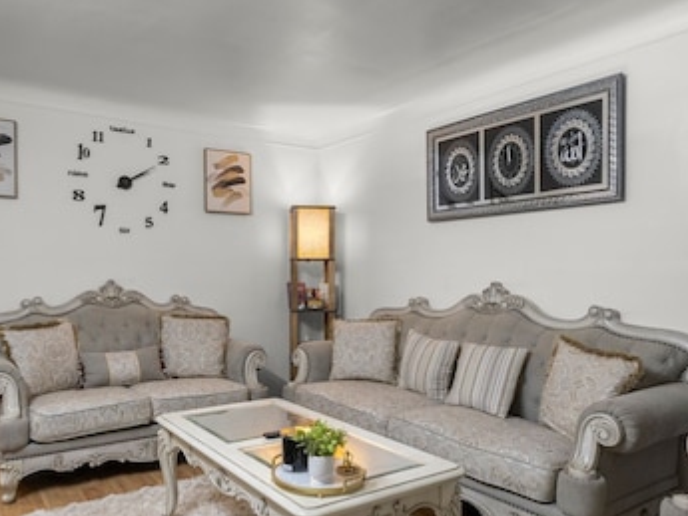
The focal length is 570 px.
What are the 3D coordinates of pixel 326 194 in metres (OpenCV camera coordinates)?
(-0.18, -0.57, 5.26)

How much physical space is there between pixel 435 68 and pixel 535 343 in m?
1.74

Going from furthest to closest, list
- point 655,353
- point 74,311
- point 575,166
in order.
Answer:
point 74,311 → point 575,166 → point 655,353

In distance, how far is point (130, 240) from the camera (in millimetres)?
4280

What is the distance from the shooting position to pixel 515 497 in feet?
7.94

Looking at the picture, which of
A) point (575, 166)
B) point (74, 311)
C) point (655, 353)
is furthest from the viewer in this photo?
point (74, 311)

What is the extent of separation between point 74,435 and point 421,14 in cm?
287

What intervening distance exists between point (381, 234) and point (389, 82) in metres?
1.22

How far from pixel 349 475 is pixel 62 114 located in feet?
11.2

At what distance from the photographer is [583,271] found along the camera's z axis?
3276mm

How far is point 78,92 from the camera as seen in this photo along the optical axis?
12.6 ft

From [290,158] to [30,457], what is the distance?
3195 mm

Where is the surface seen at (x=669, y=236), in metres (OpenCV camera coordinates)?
(1.57, -0.10, 2.95)

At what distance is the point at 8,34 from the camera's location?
2.90m

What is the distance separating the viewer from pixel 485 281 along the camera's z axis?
149 inches

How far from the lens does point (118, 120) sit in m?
4.26

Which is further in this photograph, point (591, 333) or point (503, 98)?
point (503, 98)

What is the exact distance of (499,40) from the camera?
323 cm

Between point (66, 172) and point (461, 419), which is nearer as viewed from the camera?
point (461, 419)

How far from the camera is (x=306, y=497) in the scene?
5.96 feet

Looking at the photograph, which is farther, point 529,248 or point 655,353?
point 529,248

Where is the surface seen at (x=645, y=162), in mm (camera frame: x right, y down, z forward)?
(1500, -473, 3062)

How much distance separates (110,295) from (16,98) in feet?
4.91
